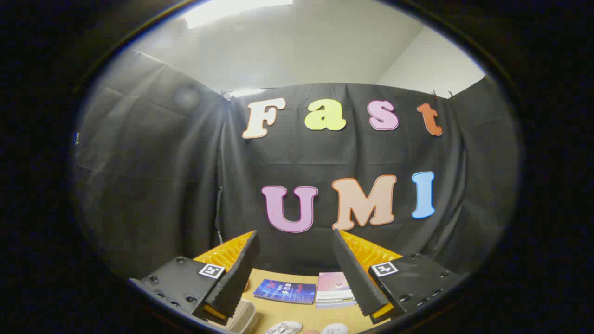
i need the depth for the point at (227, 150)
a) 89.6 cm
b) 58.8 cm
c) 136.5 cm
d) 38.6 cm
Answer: a
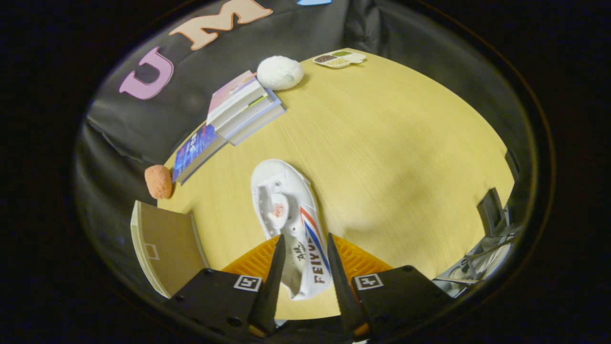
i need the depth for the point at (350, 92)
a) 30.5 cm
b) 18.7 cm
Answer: a
